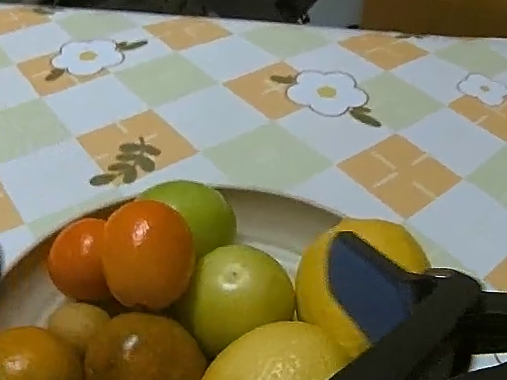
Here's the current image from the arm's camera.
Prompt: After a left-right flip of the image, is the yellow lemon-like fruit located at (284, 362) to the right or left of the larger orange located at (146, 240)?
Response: Left

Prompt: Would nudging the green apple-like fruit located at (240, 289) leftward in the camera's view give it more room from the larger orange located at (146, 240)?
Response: No

